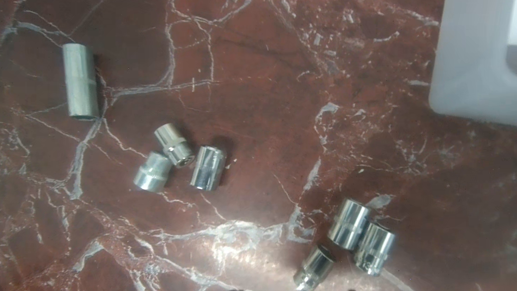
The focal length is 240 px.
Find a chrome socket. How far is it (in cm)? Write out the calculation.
Location: (318, 262)
Endpoints: (299, 290), (328, 250)
Size in the image = sqrt((328 - 299)^2 + (290 - 250)^2) = 49 px
Real size ≈ 2.8 cm
Depth = focal length * real size / size in the image = 240 * 2.8 / 49 = 13.7 cm
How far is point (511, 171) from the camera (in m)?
0.14
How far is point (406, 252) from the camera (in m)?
0.15
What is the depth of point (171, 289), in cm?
17.0
